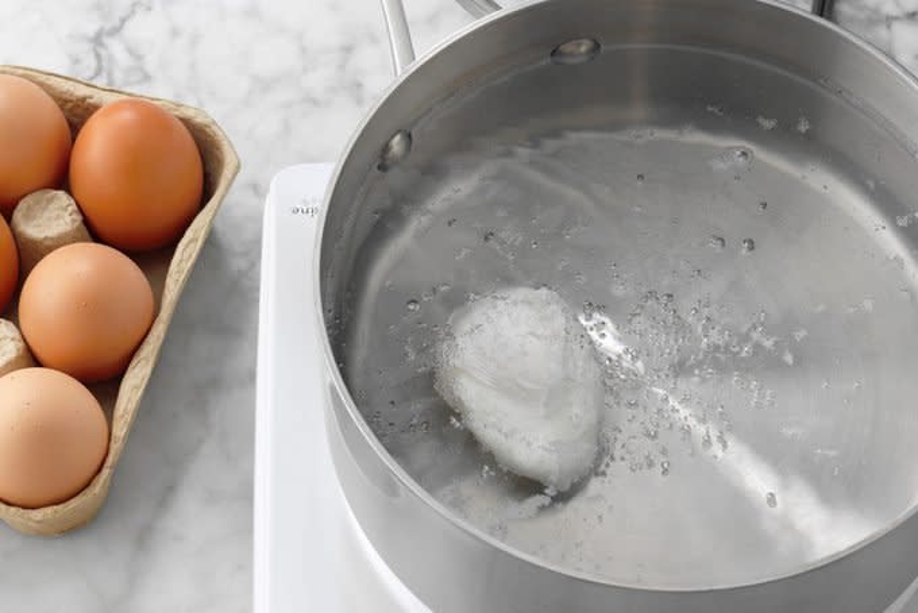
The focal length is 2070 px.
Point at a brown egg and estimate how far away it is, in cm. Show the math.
Position in the image: (137, 176)
Edges: (120, 100), (151, 249)
Span in pixels = √((151 - 120)² + (249 - 100)²) = 152 px
True span ≈ 5.2 cm
Distance = focal length · true span / span in pixels = 2070 · 5.2 / 152 = 70.8 cm
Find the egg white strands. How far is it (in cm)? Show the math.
Position in the image: (525, 382)
Edges: (482, 299), (574, 482)
Span in pixels = √((574 - 482)² + (482 - 299)²) = 205 px
True span ≈ 6.2 cm
Distance = focal length · true span / span in pixels = 2070 · 6.2 / 205 = 62.6 cm
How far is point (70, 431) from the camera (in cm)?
66.0
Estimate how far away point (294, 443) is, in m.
0.660
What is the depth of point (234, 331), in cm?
73.6
